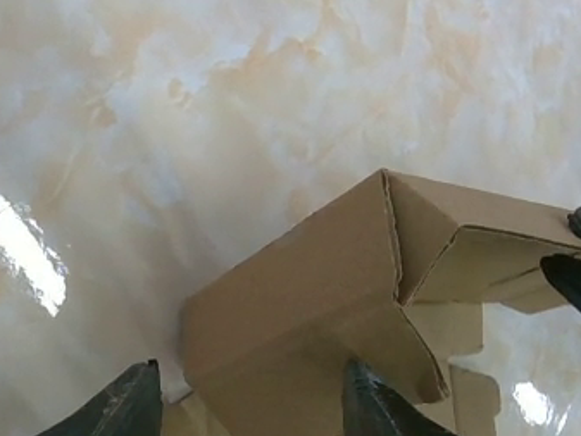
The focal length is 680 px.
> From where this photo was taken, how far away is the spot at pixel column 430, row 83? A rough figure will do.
approximately 30 centimeters
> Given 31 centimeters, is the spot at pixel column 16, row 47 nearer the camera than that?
yes
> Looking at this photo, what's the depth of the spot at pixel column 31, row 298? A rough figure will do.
approximately 17 centimeters
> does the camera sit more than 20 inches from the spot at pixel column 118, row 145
no
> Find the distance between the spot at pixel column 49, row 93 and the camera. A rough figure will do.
approximately 18 centimeters
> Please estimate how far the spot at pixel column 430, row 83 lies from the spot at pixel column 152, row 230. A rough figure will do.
approximately 16 centimeters
